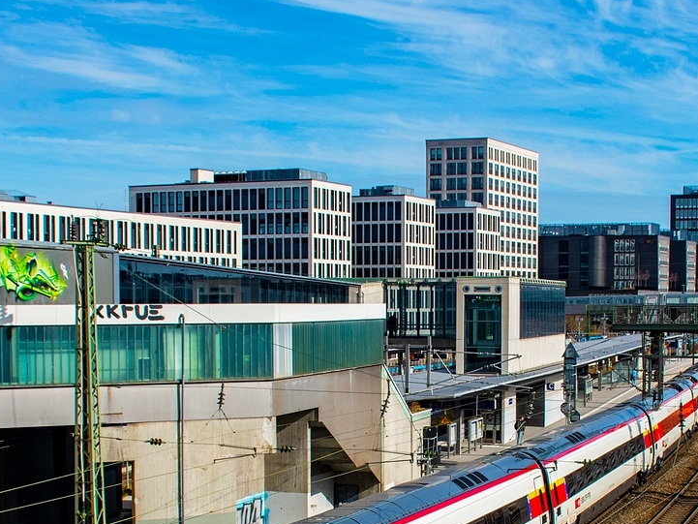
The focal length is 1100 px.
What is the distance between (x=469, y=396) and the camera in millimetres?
45506

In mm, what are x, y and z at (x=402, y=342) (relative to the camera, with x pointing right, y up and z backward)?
(3464, -5198, -70378)

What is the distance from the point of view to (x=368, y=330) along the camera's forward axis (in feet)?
124

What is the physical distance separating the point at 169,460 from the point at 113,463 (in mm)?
1374

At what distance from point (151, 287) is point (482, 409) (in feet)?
84.1

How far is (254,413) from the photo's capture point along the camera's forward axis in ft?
97.6

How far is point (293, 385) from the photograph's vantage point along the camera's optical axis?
31584mm

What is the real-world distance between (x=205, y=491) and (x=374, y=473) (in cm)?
1111

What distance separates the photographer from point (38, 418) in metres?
28.0

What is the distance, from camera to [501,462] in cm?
2770

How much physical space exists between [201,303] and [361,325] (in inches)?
215

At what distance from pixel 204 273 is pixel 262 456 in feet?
33.7

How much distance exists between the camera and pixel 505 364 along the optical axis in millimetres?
57411

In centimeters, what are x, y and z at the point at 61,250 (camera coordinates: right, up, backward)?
(-766, 21, -3082)

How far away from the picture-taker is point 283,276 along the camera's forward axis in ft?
140

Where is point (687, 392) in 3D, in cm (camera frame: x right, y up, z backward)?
(1802, -689, -5672)

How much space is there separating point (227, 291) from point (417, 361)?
3209 centimetres

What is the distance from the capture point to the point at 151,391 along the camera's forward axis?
28.3 m
